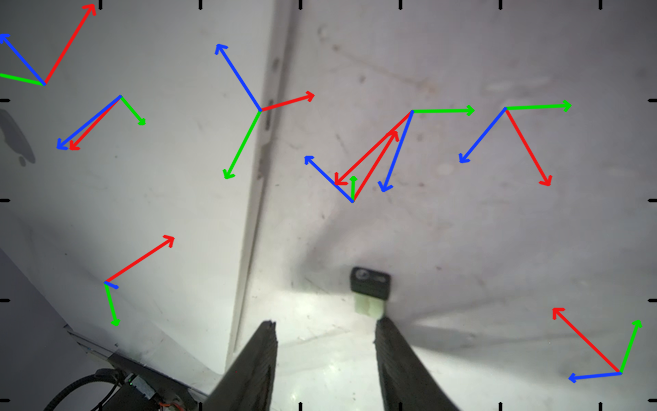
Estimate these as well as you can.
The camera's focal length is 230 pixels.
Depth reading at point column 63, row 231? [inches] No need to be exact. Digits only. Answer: 7
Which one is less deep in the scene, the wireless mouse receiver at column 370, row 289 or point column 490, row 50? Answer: point column 490, row 50
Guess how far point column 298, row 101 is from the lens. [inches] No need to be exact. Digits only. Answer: 3
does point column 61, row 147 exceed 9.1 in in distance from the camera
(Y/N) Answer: N
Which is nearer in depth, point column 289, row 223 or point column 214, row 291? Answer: point column 289, row 223
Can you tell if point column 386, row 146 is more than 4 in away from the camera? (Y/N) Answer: N
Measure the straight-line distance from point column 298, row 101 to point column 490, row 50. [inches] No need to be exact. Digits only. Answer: 2
